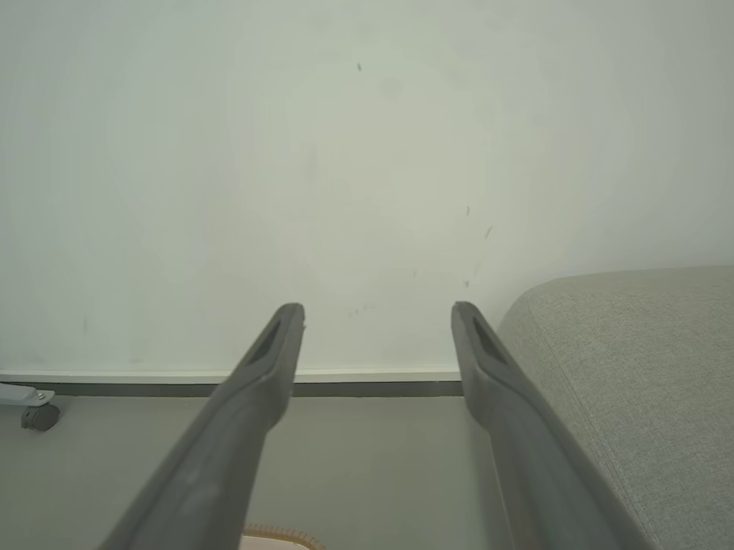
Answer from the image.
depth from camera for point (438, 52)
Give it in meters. Around 0.496 m.
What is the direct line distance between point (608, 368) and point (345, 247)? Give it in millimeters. Around 425 mm.
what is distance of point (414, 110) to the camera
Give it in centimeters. Around 52.9 cm.
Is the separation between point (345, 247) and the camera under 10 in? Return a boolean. False
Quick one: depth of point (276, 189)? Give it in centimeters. Around 60.6 cm.
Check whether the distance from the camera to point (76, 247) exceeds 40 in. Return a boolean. False
